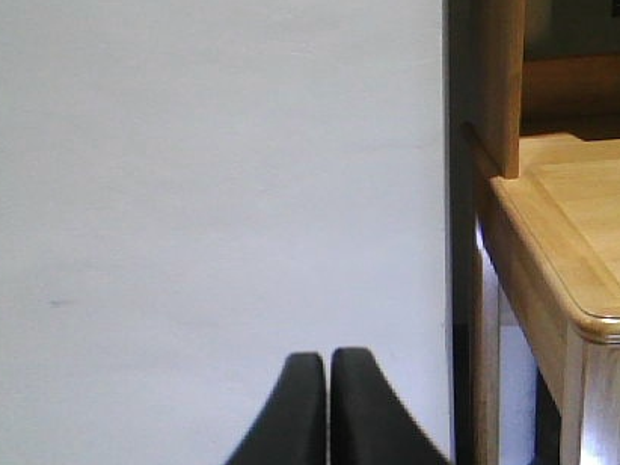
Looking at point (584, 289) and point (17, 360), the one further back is point (17, 360).
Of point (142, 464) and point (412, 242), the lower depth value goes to point (412, 242).
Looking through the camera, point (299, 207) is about 32.5 inches away.
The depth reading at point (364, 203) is 32.3 inches.
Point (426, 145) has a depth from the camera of 31.1 inches.
